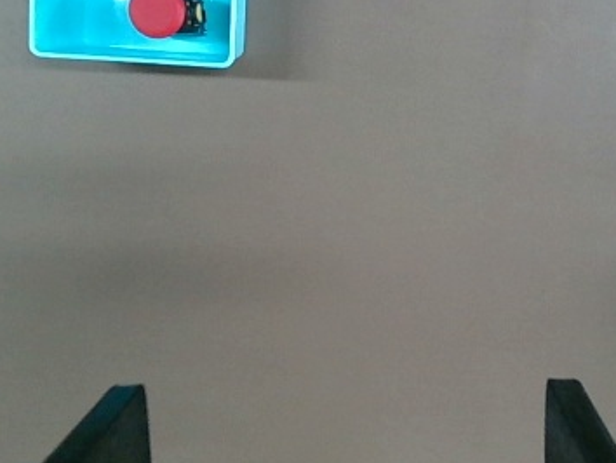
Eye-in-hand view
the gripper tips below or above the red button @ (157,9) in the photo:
below
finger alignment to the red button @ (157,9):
0.153 m left, then 0.128 m up
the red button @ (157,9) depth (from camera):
0.463 m
